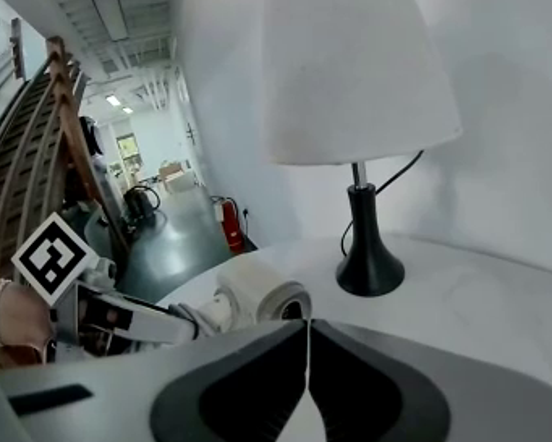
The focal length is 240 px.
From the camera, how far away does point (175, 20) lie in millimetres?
2286

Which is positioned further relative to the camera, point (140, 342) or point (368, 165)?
point (368, 165)

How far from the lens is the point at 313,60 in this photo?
6.16 inches

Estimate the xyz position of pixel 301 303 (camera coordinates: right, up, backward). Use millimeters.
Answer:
(24, -82, -237)

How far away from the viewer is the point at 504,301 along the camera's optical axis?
0.208 meters

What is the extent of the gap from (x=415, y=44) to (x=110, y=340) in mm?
361

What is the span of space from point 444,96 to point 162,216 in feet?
13.322

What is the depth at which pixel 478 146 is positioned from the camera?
25.0 cm

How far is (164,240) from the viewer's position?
2841 mm

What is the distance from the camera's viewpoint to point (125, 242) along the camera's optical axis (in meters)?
2.789

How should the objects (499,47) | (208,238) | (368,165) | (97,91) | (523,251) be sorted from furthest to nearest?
(97,91)
(208,238)
(368,165)
(523,251)
(499,47)

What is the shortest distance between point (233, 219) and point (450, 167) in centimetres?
183.8

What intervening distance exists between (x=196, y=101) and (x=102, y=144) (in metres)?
2.968

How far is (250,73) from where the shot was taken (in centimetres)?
88.5

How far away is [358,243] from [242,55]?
95.7 cm

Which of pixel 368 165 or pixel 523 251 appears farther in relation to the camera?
pixel 368 165

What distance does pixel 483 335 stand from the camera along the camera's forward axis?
19.3 cm

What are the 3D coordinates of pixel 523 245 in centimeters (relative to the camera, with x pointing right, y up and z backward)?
(32.1, -3.9, -22.6)

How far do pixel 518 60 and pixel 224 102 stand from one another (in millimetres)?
1463

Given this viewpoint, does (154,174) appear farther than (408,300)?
Yes

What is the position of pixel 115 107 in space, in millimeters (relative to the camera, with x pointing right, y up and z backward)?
(-3179, 2118, -4170)

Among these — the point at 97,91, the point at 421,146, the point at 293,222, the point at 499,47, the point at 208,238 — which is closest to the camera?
the point at 421,146

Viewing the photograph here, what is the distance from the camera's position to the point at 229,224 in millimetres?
2043
